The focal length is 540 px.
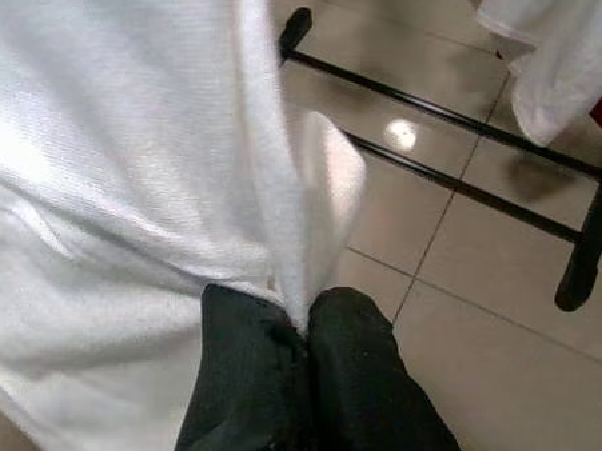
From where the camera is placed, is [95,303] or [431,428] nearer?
[431,428]

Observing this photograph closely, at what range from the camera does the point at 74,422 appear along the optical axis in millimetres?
142

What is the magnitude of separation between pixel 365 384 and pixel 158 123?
0.050m

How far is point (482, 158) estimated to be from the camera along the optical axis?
3.239 ft

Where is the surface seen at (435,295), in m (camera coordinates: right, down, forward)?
(0.208, 0.111, 0.857)

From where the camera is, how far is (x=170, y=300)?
0.333 feet

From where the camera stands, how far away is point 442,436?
64mm

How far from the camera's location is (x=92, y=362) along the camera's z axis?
0.127 m

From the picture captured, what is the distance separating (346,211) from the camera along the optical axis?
3.74 inches

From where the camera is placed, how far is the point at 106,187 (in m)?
0.089

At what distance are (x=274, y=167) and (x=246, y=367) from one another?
0.028 meters

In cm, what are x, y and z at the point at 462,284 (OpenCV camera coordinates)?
(25.1, 9.5, 86.6)

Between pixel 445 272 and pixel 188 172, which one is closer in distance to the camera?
pixel 188 172

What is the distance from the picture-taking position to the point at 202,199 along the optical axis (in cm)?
8.5

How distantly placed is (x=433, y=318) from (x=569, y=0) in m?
0.450

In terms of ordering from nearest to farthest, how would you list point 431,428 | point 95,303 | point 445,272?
point 431,428 < point 95,303 < point 445,272

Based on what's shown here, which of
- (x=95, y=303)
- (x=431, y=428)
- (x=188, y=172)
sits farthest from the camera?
(x=95, y=303)

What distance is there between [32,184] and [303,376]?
64 mm

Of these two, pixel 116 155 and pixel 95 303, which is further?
pixel 95 303

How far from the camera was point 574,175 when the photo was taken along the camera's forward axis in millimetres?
971

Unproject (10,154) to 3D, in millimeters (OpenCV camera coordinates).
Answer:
(-56, -14, 99)

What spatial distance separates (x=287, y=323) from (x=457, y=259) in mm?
850

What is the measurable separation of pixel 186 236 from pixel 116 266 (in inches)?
1.00
